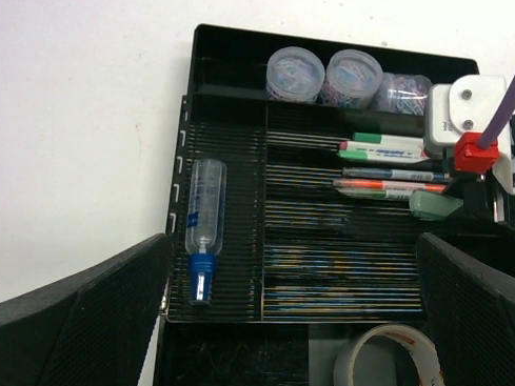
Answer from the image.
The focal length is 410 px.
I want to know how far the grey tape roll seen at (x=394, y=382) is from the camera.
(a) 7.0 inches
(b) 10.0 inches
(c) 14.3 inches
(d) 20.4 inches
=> c
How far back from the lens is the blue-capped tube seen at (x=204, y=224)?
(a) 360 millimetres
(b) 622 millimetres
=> a
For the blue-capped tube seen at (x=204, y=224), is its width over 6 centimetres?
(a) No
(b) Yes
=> a
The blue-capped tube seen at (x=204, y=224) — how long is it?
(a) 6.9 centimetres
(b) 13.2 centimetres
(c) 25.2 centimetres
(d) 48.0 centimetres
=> b
